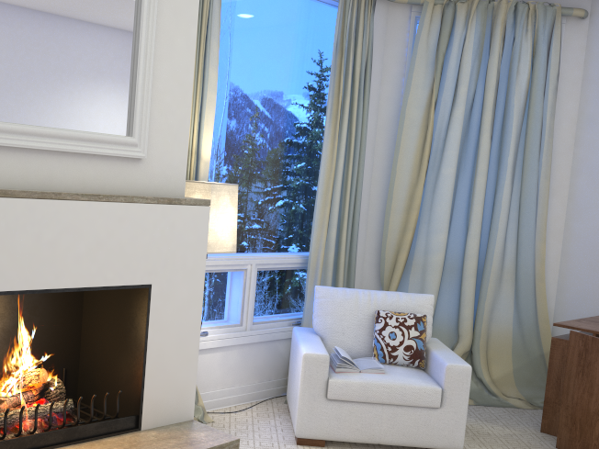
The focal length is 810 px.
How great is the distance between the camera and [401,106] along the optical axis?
513 centimetres

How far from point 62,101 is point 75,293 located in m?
0.94

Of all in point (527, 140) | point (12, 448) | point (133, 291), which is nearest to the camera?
point (12, 448)

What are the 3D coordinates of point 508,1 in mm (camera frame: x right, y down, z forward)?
(1263, -1354, 5121)

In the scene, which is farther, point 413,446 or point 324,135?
point 324,135

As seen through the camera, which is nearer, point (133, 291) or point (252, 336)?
point (133, 291)

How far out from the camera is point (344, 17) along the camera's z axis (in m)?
4.67

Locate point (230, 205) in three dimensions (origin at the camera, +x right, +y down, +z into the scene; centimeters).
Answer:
(-32, -9, 371)

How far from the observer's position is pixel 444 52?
16.4 feet

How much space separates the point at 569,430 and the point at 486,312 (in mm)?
1065

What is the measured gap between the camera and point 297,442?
383 cm

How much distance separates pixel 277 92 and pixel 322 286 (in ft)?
3.62

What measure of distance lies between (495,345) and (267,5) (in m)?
2.48

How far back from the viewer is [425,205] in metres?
5.10

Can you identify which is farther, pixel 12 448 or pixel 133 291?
pixel 133 291

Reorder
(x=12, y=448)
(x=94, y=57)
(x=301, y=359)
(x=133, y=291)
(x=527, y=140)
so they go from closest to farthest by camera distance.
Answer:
(x=12, y=448) < (x=94, y=57) < (x=133, y=291) < (x=301, y=359) < (x=527, y=140)

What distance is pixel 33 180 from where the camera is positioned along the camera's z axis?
9.51 feet

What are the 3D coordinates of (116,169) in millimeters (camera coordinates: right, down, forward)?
(-724, -218, 3175)

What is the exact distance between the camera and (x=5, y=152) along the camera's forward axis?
2802mm

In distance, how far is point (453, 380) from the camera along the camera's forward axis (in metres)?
3.85

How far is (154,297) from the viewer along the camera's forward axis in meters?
3.26

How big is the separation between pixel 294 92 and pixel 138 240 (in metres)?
1.78

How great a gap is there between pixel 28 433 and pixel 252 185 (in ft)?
6.37
